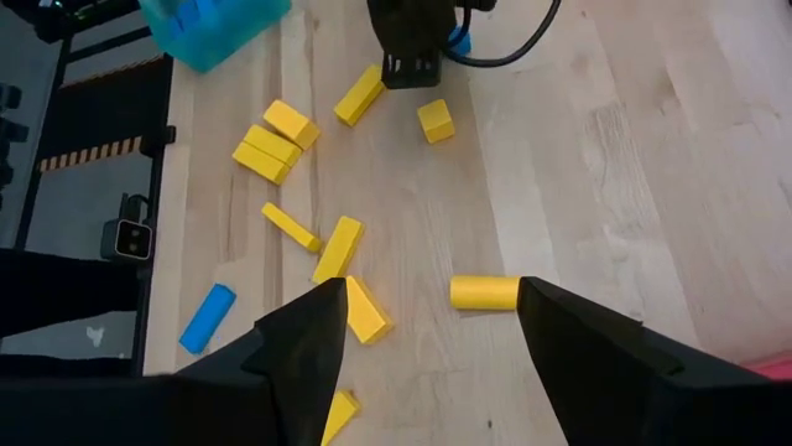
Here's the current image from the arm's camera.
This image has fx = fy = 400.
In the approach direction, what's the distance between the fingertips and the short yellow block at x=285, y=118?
15.1 in
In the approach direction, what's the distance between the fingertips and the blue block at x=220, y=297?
11.4 in
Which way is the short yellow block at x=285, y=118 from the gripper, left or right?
left
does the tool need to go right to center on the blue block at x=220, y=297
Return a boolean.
false
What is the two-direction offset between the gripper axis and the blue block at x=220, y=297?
left: 8.1 in, down: 6.9 in
